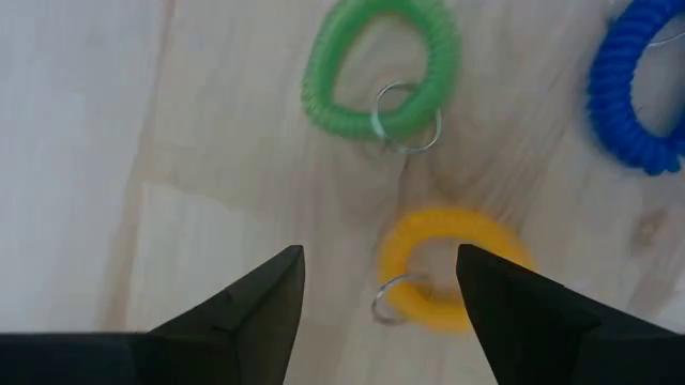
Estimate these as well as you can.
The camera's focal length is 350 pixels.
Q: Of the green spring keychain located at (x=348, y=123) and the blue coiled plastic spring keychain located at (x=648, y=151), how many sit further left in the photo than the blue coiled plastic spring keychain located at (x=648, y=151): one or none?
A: one
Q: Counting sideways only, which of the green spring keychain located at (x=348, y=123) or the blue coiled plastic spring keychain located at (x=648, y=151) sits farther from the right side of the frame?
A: the green spring keychain
